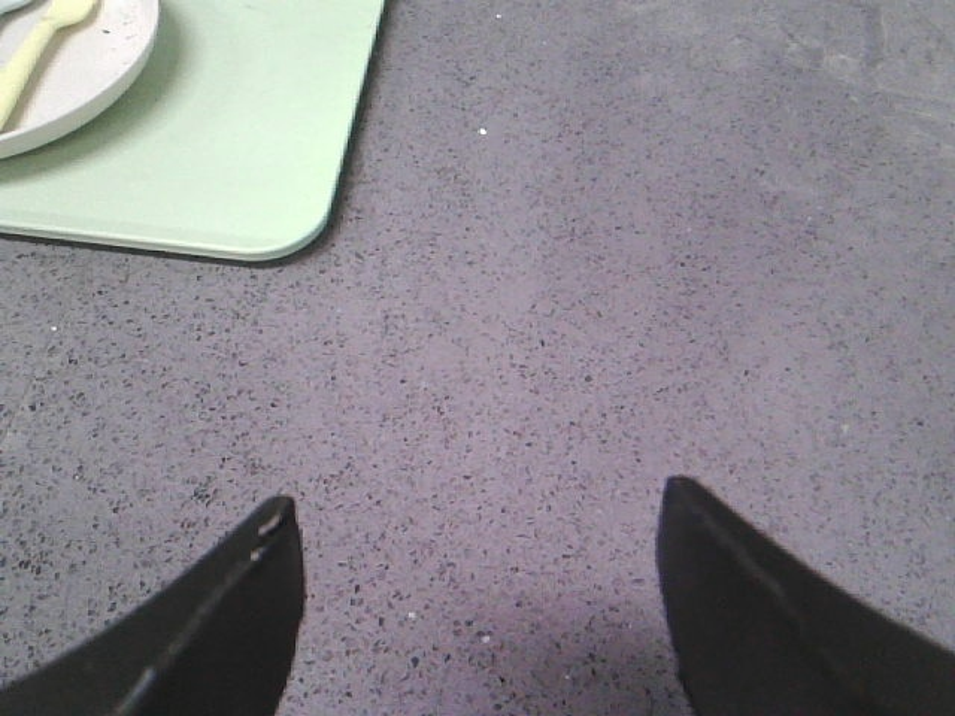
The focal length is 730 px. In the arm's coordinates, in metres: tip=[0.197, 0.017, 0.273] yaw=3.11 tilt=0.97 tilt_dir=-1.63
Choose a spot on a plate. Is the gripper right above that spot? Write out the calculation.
Plate: at (91, 63)
Spot straight below the gripper: (474, 710)
Offset right in the image ~ -0.212 m
Offset up in the image ~ 0.326 m
Image right, in the arm's axes = (cos(yaw), sin(yaw)) = (cos(3.11), sin(3.11)) = (-1.000, 0.032)
Image up, in the arm's axes = (-sin(yaw), cos(yaw)) = (-0.032, -1.000)
Move = offset right * image right + offset up * image up = -0.212 * (-1.000, 0.032) + 0.326 * (-0.032, -1.000) = (0.202, -0.333) m
New position = tip + move = (0.197, 0.017) + (0.202, -0.333) = (0.399, -0.316) m
Length of the move = sqrt(0.202**2 + (-0.333)**2) = 0.389 m
Lined up (within 0.02 m)? 0.389 >= 0.02, so no
